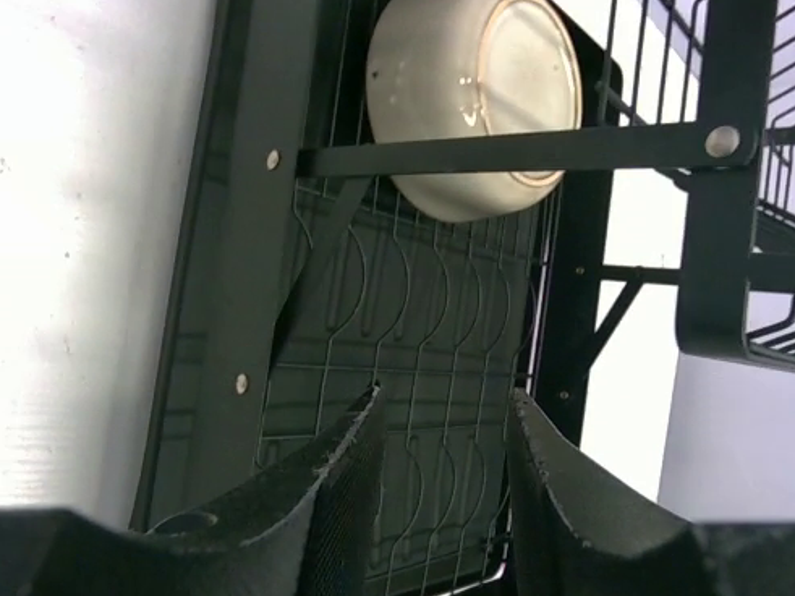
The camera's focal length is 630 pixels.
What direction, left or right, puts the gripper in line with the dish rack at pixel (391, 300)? left
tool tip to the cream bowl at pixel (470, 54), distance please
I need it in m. approximately 0.231 meters
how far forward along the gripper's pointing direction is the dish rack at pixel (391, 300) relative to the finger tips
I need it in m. approximately 0.207 meters
